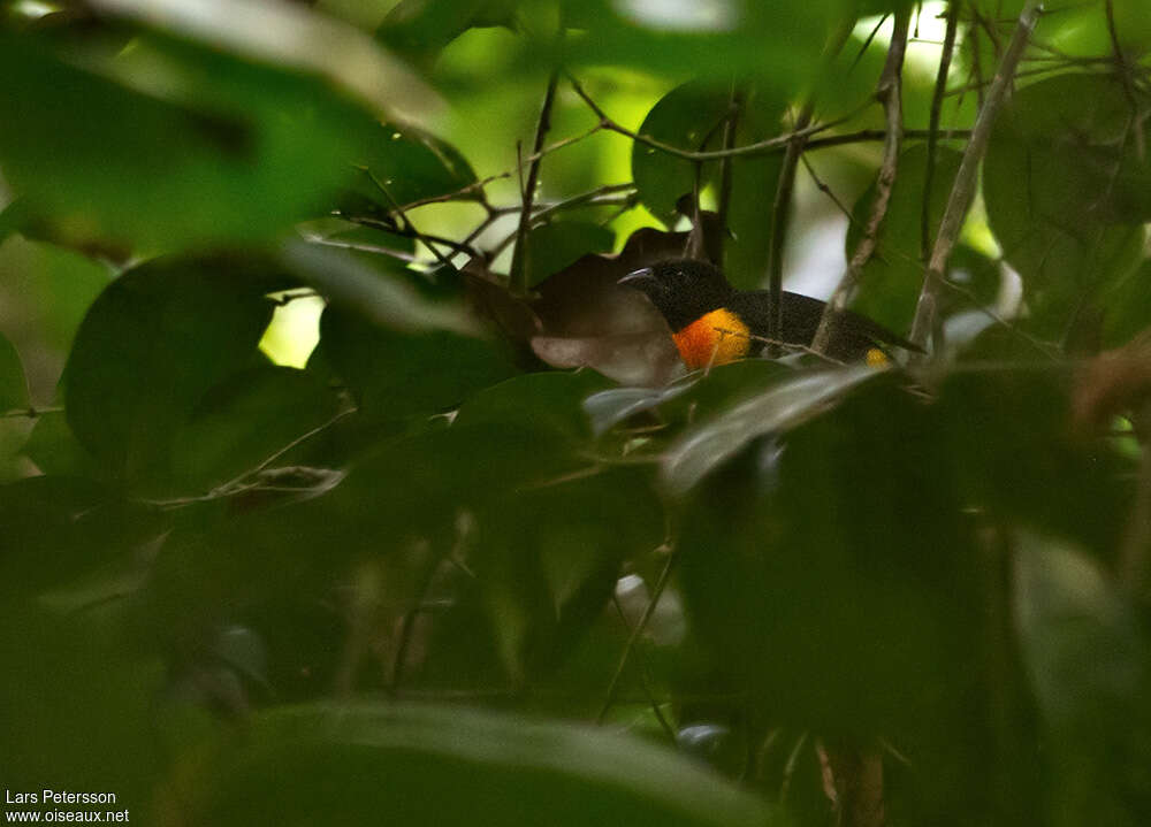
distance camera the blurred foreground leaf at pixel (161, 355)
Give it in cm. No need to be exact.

50cm

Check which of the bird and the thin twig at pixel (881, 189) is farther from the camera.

the bird

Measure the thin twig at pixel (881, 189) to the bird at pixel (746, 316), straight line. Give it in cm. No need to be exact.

22cm

